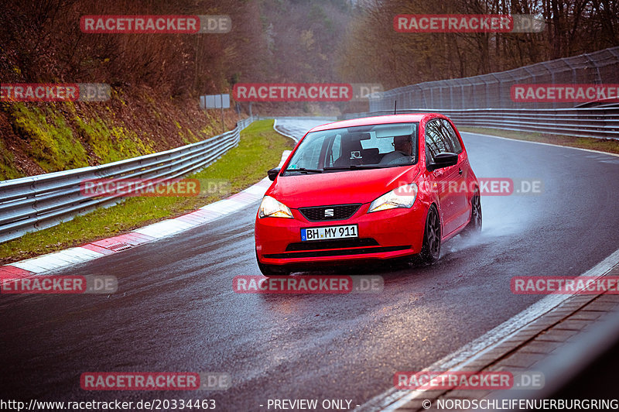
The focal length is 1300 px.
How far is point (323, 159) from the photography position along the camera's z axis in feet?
50.0

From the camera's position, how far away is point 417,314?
10.0 meters

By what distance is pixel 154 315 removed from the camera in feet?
38.1

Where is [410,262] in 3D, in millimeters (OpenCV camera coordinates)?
(1002, 557, 12937)

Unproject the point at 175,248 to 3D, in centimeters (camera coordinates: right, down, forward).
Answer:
(-204, 64, 1986)

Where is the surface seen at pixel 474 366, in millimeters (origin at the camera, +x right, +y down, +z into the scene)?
(938, 912, 7406)

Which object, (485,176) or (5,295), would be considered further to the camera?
(485,176)

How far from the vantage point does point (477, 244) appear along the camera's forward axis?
15.7m

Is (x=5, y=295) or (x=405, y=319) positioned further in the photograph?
(x=5, y=295)

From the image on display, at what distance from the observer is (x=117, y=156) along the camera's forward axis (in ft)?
133

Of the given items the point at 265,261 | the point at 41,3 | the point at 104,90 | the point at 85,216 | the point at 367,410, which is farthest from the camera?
the point at 104,90

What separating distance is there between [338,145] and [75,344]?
20.1 ft

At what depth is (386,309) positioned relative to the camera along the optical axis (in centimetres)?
1049

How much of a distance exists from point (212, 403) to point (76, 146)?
28729 millimetres

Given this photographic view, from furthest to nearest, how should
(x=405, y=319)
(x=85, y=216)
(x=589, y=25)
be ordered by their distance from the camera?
(x=589, y=25) → (x=85, y=216) → (x=405, y=319)

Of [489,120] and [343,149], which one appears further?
[489,120]

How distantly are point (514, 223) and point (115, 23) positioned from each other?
31.8 meters

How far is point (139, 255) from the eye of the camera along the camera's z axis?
1903 cm

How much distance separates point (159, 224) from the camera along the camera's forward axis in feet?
83.4

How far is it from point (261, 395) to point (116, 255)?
1252cm

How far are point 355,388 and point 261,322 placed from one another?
3.34 metres

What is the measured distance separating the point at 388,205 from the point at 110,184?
55.3 ft

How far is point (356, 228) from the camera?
494 inches
